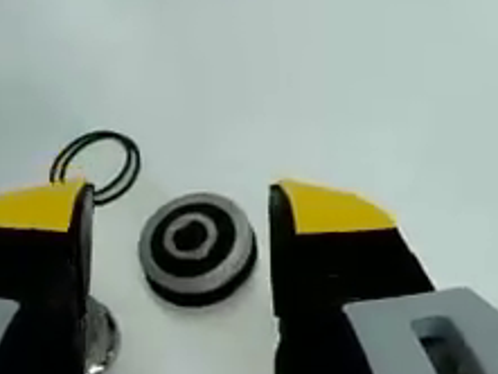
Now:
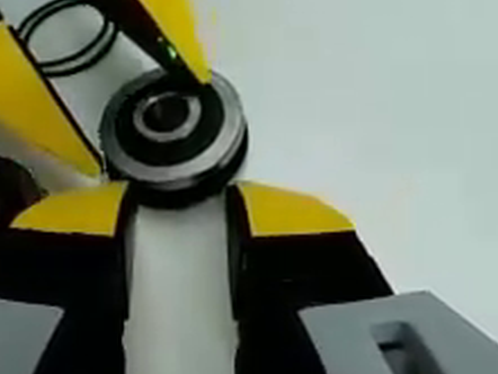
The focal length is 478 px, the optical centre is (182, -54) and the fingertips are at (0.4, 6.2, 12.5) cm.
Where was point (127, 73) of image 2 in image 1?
[154, 202]
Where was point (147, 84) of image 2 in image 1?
[173, 210]
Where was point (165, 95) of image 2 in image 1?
[188, 219]
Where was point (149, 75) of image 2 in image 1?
[174, 203]
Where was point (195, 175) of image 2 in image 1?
[217, 283]
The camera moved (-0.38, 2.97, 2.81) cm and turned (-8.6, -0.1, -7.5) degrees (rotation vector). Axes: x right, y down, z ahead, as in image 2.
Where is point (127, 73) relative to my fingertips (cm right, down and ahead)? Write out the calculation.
Same point in image 1: (154, 202)
Lens distortion: too large to triangulate
Estimated depth: about 17.0 cm
Right of the camera = (x - centre x) * depth / focal length = (127 - 182) * 17.0 / 478 = -2.0 cm
Down from the camera = (y - centre y) * depth / focal length = (73 - (-54)) * 17.0 / 478 = 4.5 cm
Offset = (right, down, depth) - fingertips = (-2.0, 4.5, 17.0) - (0.4, 6.2, 12.5) = (-2.4, -1.7, 4.5) cm
Between the fingers? no
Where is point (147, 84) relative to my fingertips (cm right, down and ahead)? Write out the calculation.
Same point in image 1: (173, 210)
Lens distortion: too large to triangulate
Estimated depth: about 13.8 cm
Right of the camera = (x - centre x) * depth / focal length = (147 - 182) * 13.8 / 478 = -1.0 cm
Down from the camera = (y - centre y) * depth / focal length = (84 - (-54)) * 13.8 / 478 = 4.0 cm
Offset = (right, down, depth) - fingertips = (-1.0, 4.0, 13.8) - (0.4, 6.2, 12.5) = (-1.4, -2.2, 1.3) cm
Between the fingers? no
